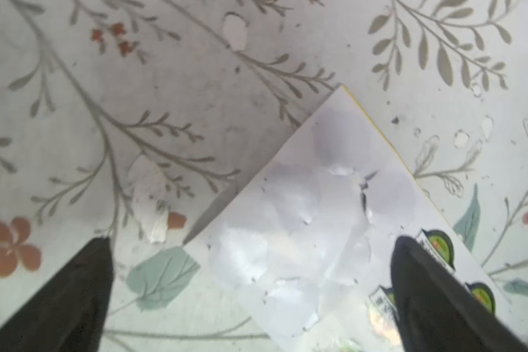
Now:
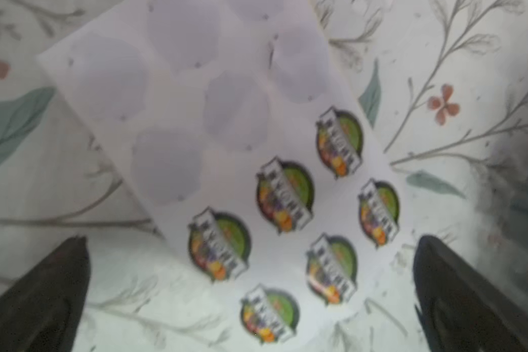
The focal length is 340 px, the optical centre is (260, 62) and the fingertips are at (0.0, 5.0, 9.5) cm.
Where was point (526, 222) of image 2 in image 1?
out of view
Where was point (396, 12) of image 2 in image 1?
[494, 142]
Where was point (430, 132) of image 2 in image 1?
[525, 244]
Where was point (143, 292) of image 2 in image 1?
out of view
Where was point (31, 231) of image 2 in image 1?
[200, 344]
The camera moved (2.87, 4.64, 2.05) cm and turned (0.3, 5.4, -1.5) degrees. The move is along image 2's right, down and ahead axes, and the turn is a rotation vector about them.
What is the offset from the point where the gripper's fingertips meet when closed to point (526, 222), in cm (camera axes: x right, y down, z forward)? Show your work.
Same point in image 1: out of view, so can't triangulate
Estimated depth ≈ 12.4 cm
Right of the camera ≈ 9.8 cm
Down from the camera ≈ 5.5 cm
Offset = (right, down, depth) - fingertips = (9.8, 5.5, 12.4) - (0.0, 5.0, 9.5) = (9.8, 0.5, 2.9) cm
Would the fingertips close on that exact spot? no
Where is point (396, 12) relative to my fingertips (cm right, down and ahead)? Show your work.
Same point in image 1: (494, 142)
Lens distortion: small
With the camera's turn undone = (494, 142) rotated by (-0.3, -5.4, 1.5) degrees = (448, 145)
Parallax in y = 145 - 12 = 133 px
Pixels from centre = 145 - 62 = 83 px
Depth = (focal length × move down - pixels from centre × move ahead) / parallax = (340 × 4.64 - 83 × 2.05) / 133 = (1577.6 - 170.15) / 133 = 1407.45 / 133 = 10.6 cm
Right of the camera ≈ 4.3 cm
Down from the camera ≈ -1.4 cm
Offset = (right, down, depth) - fingertips = (4.3, -1.4, 10.6) - (0.0, 5.0, 9.5) = (4.3, -6.4, 1.1) cm
Would the fingertips close on that exact spot? no
